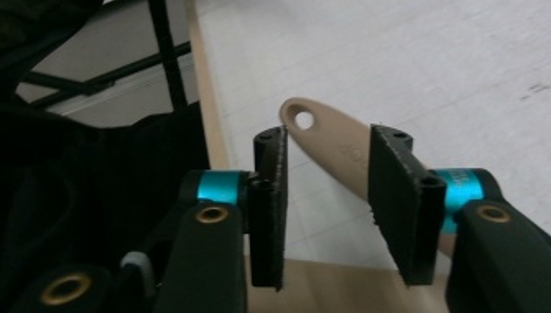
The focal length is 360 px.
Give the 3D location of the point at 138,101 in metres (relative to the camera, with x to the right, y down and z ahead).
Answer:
(-0.511, -0.209, 1.361)

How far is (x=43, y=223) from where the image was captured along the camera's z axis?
0.248 m

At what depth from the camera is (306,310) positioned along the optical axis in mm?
139

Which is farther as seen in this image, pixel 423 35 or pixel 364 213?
pixel 423 35

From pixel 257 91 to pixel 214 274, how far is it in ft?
0.615

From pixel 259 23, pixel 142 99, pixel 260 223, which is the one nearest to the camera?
pixel 260 223

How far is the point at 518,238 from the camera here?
5.9cm

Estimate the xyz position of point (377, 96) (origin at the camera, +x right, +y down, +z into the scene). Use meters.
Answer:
(0.058, -0.034, 0.198)

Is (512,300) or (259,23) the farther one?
(259,23)

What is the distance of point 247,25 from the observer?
0.932 feet

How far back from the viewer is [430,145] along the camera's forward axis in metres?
0.170

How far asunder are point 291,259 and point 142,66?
1493 millimetres

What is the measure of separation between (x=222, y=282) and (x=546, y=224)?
139 mm

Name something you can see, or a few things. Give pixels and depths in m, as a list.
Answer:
- beige handle [331,144]: 0.179 m

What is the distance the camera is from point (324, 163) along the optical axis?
0.178 meters

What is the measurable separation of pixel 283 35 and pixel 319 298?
0.622 feet

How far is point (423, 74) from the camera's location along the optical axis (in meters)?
0.197

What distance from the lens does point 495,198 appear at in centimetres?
7.2
